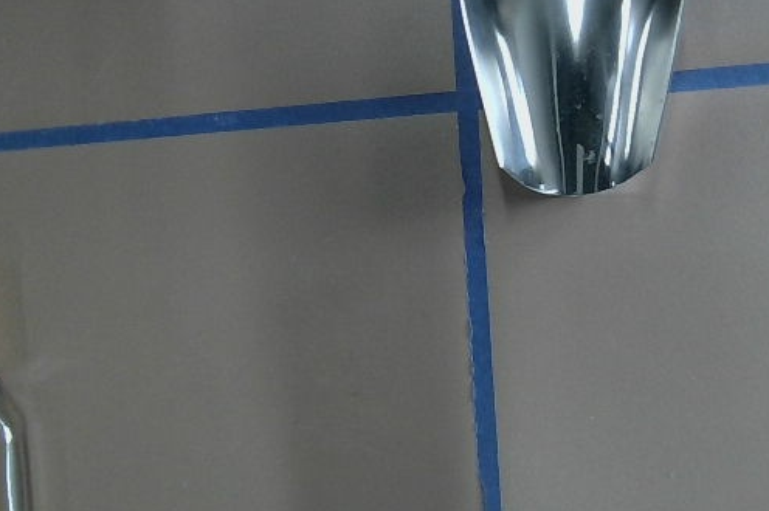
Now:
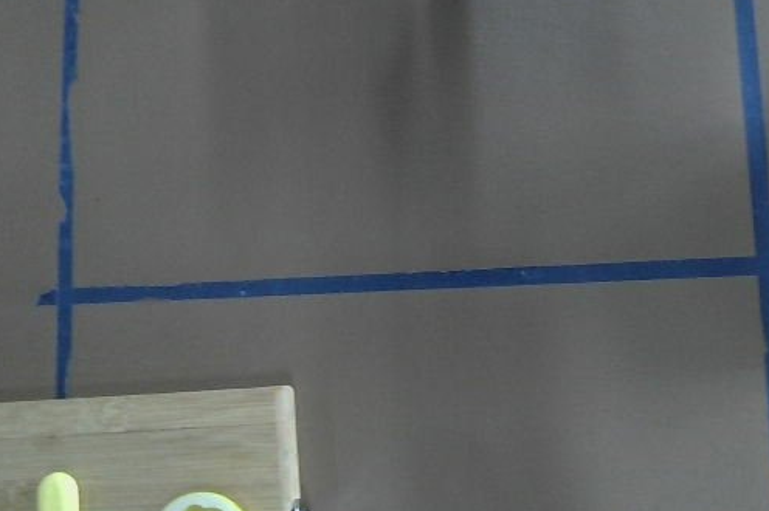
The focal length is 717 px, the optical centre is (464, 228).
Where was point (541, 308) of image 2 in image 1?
[235, 157]
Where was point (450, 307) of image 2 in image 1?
[141, 159]
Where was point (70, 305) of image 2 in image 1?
out of view
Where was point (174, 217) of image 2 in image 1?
out of view
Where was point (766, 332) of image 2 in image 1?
[465, 172]
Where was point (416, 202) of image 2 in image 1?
[105, 46]
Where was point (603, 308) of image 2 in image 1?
[299, 154]
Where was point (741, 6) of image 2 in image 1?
out of view
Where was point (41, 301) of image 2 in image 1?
out of view
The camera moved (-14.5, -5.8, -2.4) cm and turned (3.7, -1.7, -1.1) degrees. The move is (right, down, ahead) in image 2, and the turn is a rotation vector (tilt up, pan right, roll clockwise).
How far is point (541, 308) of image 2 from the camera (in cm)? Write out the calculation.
Same point in image 1: (235, 157)
Lens distortion: small
Without the rotation = (235, 157) rotated by (-3.7, 1.7, 1.1) degrees = (260, 200)
Parallax in x = 260 - 541 = -281 px
Pixels from centre = 260 - 464 = -204 px
Depth = (focal length * move right - pixels from centre * move ahead) / parallax = (717 * (-14.5) - (-204) * (-2.4)) / (-281) = (-10396.5 - 489.6) / (-281) = -10886.1 / (-281) = 38.7 cm
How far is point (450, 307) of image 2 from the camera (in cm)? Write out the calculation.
Same point in image 1: (141, 159)
Lens distortion: small
Without the rotation = (141, 159) rotated by (-3.7, 1.7, 1.1) degrees = (169, 200)
Parallax in x = 169 - 450 = -281 px
Pixels from centre = 169 - 464 = -295 px
Depth = (focal length * move right - pixels from centre * move ahead) / parallax = (717 * (-14.5) - (-295) * (-2.4)) / (-281) = (-10396.5 - 708) / (-281) = -11104.5 / (-281) = 39.5 cm
